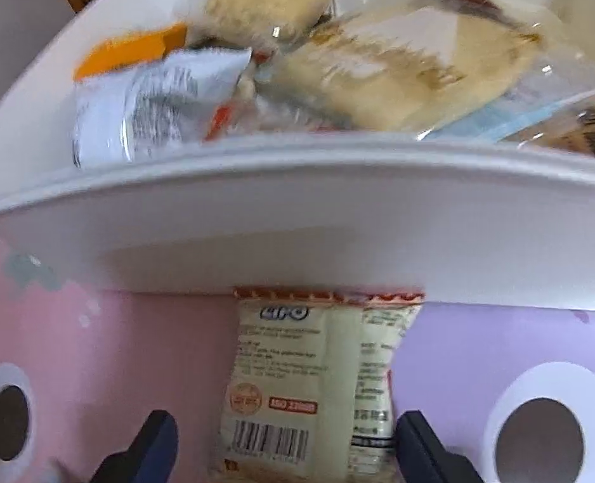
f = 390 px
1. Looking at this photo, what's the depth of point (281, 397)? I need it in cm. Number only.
12.0
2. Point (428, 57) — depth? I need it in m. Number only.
0.137
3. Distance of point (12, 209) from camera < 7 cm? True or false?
false
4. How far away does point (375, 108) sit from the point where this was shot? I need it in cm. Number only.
13.4
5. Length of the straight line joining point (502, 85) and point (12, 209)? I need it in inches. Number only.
6.8
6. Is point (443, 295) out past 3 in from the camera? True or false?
true
